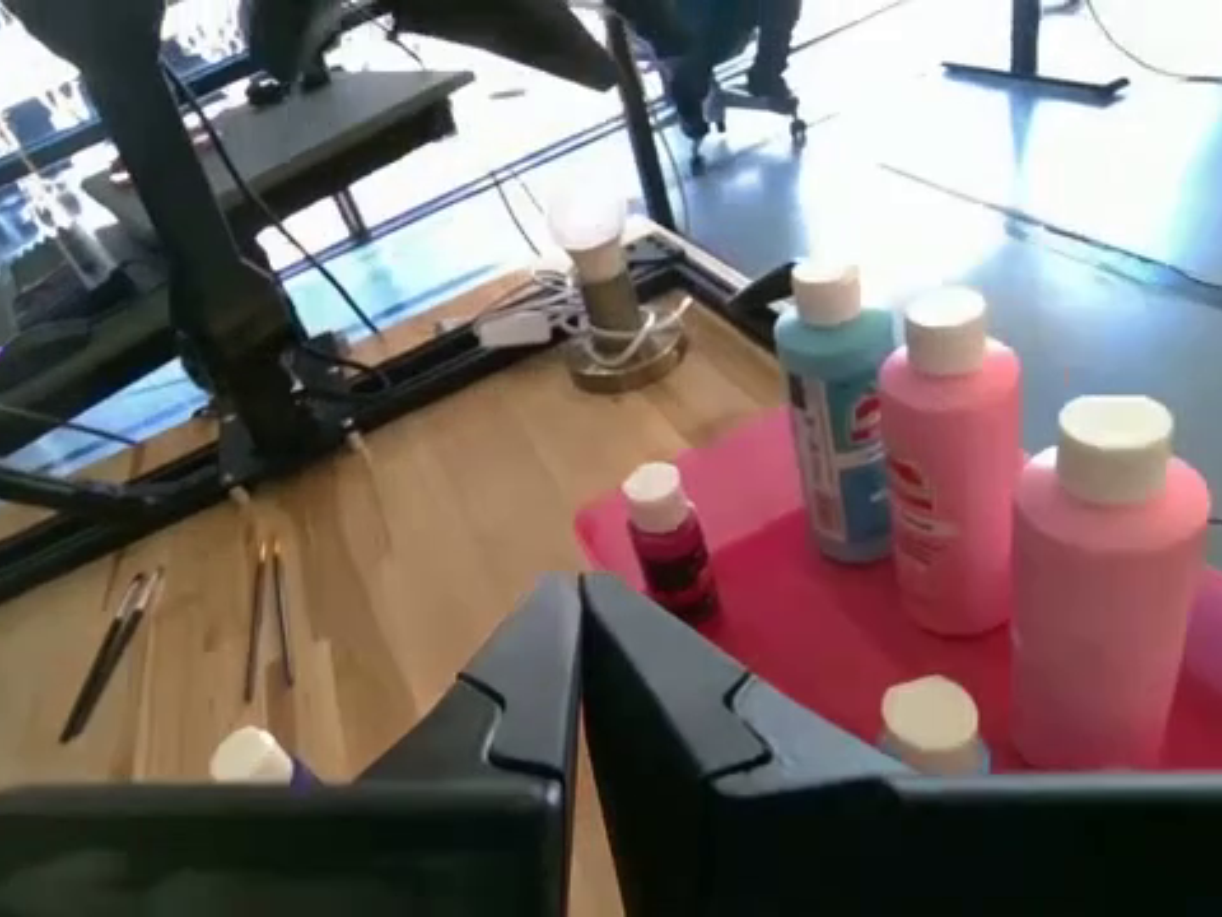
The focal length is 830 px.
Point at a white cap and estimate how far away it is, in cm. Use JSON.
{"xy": [1113, 457], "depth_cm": 22.8}
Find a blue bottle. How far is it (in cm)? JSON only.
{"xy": [836, 334], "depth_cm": 35.2}
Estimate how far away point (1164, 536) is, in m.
0.230
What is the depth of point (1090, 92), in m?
2.618
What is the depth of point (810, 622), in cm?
41.2
